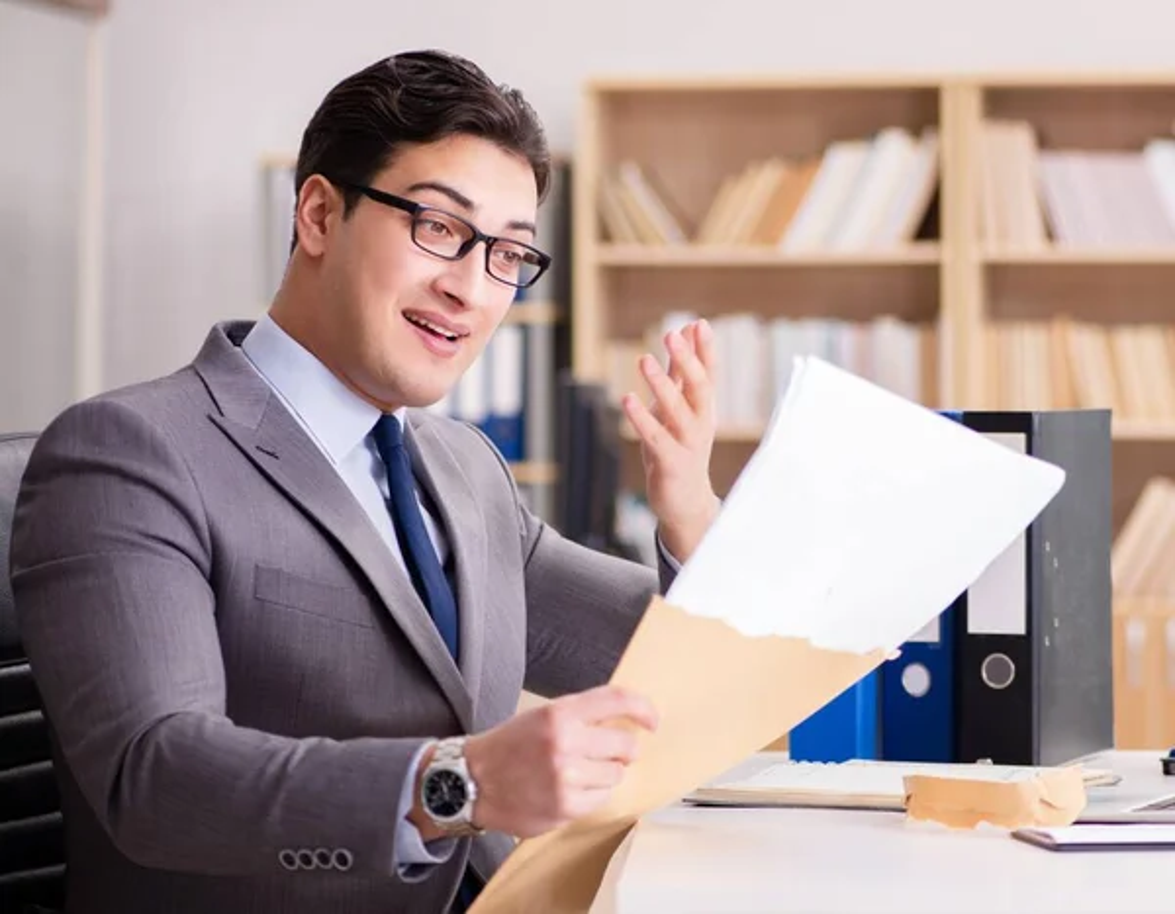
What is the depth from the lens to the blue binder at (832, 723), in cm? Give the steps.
Edge pixels: (874, 670), (873, 759)
Actual span parallel to the image plane ≈ 7.9 cm
Span in the image = √((874 − 873)² + (759 − 670)²) = 89 px
Focal length ≈ 2510 px
Distance = focal length × actual span ÷ span in the image = 2510 × 7.9 ÷ 89 = 222.8 cm
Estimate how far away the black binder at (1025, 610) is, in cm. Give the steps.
Edge pixels: (1034, 412), (1034, 764)
Actual span parallel to the image plane ≈ 31.5 cm
Span in the image = 764 − 412 = 352 px
Distance = focal length × actual span ÷ span in the image = 2510 × 31.5 ÷ 352 = 224.6 cm
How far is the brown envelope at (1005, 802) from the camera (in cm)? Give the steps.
Edge pixels: (905, 804), (1085, 795)
Actual span parallel to the image plane ≈ 13.5 cm
Span in the image = √((1085 − 905)² + (804 − 795)²) = 180 px
Distance = focal length × actual span ÷ span in the image = 2510 × 13.5 ÷ 180 = 188.2 cm
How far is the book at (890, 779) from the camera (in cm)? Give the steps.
Edge pixels: (722, 776), (1114, 784)
Actual span parallel to the image plane ≈ 31.8 cm
Span in the image = √((1114 − 722)² + (784 − 776)²) = 392 px
Distance = focal length × actual span ÷ span in the image = 2510 × 31.8 ÷ 392 = 203.6 cm
